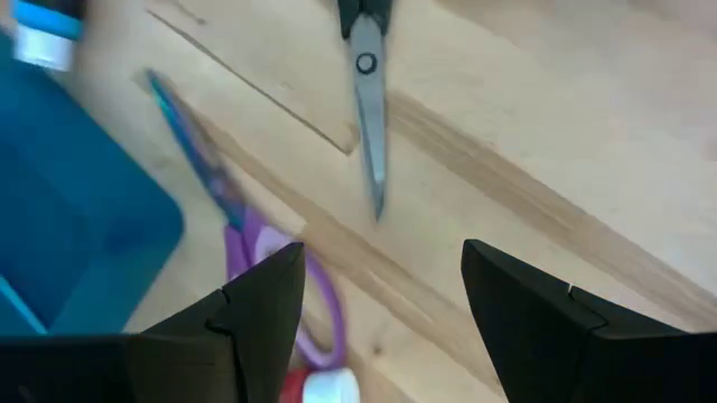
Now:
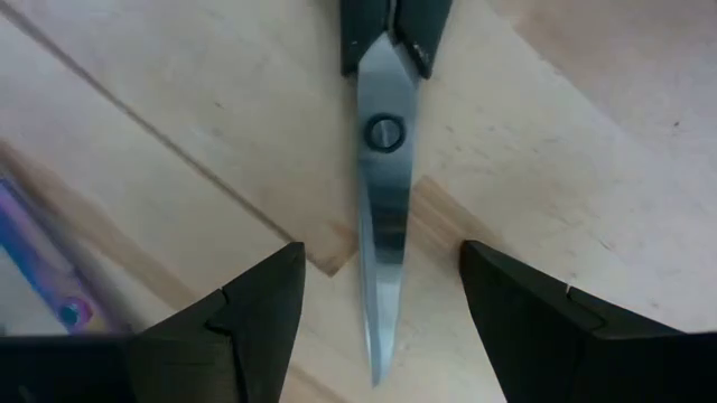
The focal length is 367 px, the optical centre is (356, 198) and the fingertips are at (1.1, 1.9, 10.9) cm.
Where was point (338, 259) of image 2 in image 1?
[351, 145]
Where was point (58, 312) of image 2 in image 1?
[205, 181]
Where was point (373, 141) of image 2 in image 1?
[360, 70]
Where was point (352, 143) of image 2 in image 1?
[351, 77]
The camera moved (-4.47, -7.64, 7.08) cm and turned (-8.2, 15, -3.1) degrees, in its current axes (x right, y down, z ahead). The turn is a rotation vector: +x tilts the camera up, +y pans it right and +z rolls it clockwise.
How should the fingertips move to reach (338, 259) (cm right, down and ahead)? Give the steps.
In image 1: (351, 145)
Lens distortion: small
Corrected for the turn = (351, 145) rotated by (8.2, -15, 3.1) degrees = (255, 83)
Disparity in y = 83 - 259 = -176 px
Pixels from centre = 83 - 198 = -115 px
Depth = (focal length * move down - pixels from centre * move ahead) / disparity = (367 * (-7.64) - (-115) * 7.08) / (-176) = (-2803.88 - (-814.2)) / (-176) = -1989.68 / (-176) = 11.3 cm
Right of the camera = (x - centre x) * depth / focal length = (338 - 356) * 11.3 / 367 = -0.6 cm
Down from the camera = (y - centre y) * depth / focal length = (259 - 198) * 11.3 / 367 = 1.9 cm
Offset = (right, down, depth) - fingertips = (-0.6, 1.9, 11.3) - (1.1, 1.9, 10.9) = (-1.7, 0.0, 0.4) cm
If I closed now, would that point be between the fingertips? yes
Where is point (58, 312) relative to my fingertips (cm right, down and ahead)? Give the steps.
In image 1: (205, 181)
Lens distortion: small
Corrected for the turn = (205, 181) rotated by (8.2, -15, 3.1) degrees = (74, 107)
Disparity in y = 107 - 312 = -205 px
Pixels from centre = 107 - 198 = -91 px
Depth = (focal length * move down - pixels from centre * move ahead) / disparity = (367 * (-7.64) - (-91) * 7.08) / (-205) = (-2803.88 - (-644.28)) / (-205) = -2159.6 / (-205) = 10.5 cm
Right of the camera ≈ -8.7 cm
Down from the camera ≈ 3.3 cm
Offset = (right, down, depth) - fingertips = (-8.7, 3.3, 10.5) - (1.1, 1.9, 10.9) = (-9.8, 1.4, -0.4) cm
If I closed now, would that point be between the fingertips? no
